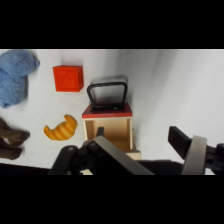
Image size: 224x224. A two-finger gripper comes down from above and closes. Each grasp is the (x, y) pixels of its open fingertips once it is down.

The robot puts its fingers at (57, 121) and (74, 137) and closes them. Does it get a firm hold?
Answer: Yes

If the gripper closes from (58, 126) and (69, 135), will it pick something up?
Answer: No

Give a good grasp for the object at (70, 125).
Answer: [[55, 122], [71, 139]]

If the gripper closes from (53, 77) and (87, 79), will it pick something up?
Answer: Yes

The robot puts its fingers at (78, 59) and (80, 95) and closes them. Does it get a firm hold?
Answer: Yes

